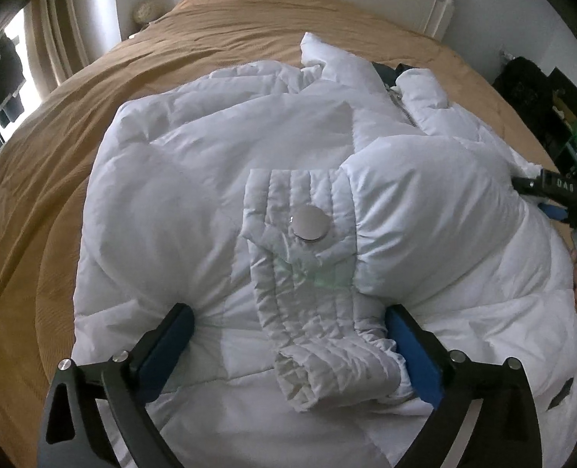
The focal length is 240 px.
depth of the point at [141, 199]
Report lengths in cm. -> 9.8 cm
Which object has the greater depth, the point at [155, 224] or the point at [271, 421]? -> the point at [155, 224]
How far is the point at [289, 203] away from the point at [155, 224]? Report lengths in cm. -> 6.2 cm
Give the depth of the point at [289, 203] relative to the camera. Report lengths in cm. -> 9.8 cm
In this picture, how far from the camera is the point at [453, 306]? Report lengths in cm. -> 9.4 cm
